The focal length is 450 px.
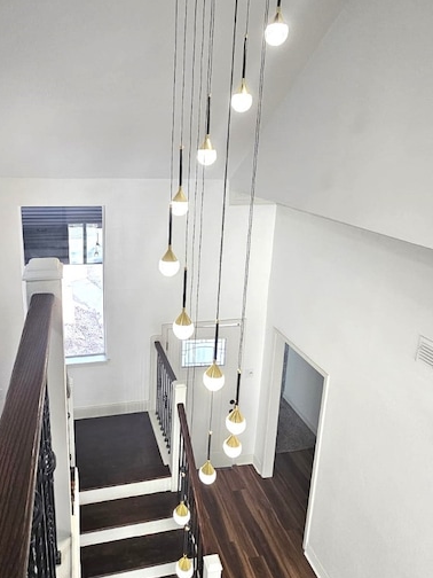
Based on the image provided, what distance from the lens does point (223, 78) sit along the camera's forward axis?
344cm

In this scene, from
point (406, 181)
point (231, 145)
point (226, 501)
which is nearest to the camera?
point (406, 181)

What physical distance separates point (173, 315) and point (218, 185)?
1724mm

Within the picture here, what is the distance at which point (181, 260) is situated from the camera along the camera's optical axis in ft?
17.6

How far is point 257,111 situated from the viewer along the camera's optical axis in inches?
158

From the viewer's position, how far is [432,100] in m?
2.47

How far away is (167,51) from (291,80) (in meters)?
1.17

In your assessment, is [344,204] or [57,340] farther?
[344,204]

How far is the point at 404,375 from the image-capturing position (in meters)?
3.63

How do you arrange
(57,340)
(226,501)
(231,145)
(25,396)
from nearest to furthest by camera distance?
(25,396)
(57,340)
(231,145)
(226,501)

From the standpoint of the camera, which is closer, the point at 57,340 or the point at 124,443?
the point at 57,340

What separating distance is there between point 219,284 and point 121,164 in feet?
5.77

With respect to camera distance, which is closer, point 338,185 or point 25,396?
point 25,396

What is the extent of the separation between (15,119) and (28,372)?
294cm

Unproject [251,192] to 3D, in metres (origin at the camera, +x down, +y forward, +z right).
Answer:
(-1.00, 4.55, 0.34)

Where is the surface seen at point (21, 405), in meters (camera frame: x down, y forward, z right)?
(0.31, 1.19, -0.53)

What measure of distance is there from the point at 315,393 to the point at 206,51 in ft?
18.1

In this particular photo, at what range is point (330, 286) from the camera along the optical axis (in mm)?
4498

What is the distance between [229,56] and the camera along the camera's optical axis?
3.21m

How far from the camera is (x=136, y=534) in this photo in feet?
14.3

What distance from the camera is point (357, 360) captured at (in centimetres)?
414

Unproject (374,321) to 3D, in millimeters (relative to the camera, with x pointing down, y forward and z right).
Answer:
(243, 3915, 1266)

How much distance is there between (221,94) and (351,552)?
4126 mm
